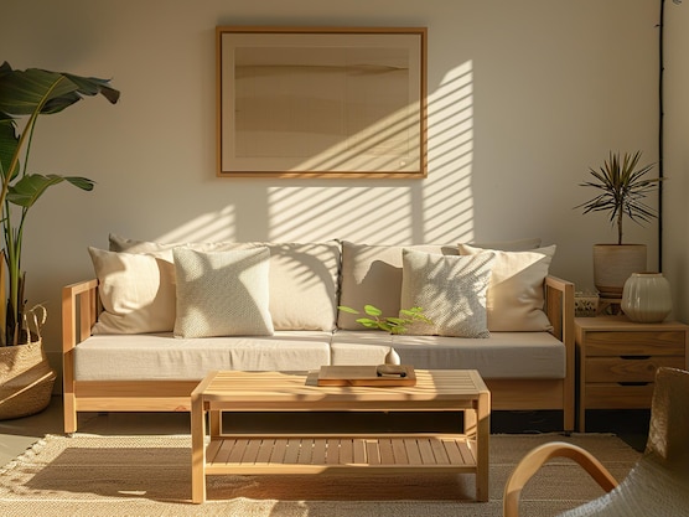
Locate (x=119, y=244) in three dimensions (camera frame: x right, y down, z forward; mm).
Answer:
(-1182, -72, 4740)

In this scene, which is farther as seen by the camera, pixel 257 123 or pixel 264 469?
pixel 257 123

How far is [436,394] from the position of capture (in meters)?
3.18

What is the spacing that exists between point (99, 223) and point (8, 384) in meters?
1.10

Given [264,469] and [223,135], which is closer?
[264,469]

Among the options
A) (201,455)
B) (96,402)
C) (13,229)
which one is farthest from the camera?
(13,229)

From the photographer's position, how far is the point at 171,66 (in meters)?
5.06

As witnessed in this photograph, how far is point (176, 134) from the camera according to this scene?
5079 mm

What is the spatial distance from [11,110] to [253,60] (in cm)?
135

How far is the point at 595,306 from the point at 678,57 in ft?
4.60

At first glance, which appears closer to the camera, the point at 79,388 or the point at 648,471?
the point at 648,471

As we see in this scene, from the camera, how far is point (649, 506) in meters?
2.31

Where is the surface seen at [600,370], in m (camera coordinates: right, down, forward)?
(1.20, 0.52, 4.22)

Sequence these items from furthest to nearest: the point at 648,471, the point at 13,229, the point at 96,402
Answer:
1. the point at 13,229
2. the point at 96,402
3. the point at 648,471

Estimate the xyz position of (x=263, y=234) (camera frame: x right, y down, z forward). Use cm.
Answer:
(-46, -13, 511)

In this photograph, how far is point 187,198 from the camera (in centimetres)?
509

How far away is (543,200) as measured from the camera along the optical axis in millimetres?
5077

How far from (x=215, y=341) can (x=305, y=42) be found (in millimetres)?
1824

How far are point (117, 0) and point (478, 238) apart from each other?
7.97ft

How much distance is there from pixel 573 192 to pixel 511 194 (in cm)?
35

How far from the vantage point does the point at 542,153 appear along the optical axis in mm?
5065

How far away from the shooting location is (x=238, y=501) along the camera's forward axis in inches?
127

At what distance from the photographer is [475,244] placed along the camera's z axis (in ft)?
15.8
